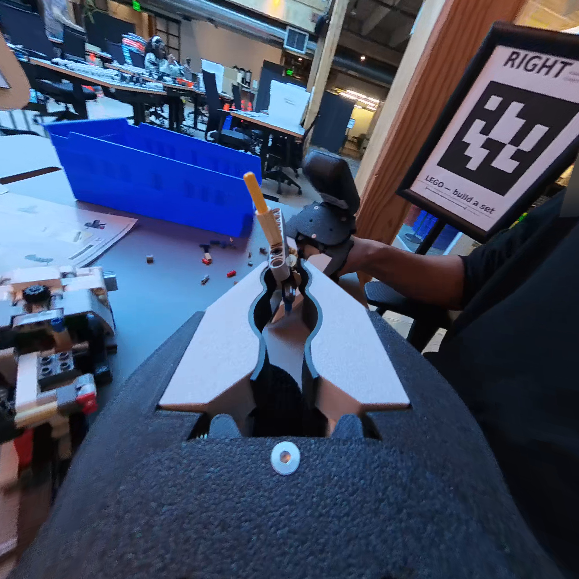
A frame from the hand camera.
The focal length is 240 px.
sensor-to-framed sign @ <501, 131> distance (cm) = 46
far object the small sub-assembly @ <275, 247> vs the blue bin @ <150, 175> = blue bin
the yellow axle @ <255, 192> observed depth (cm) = 10
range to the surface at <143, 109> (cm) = 332
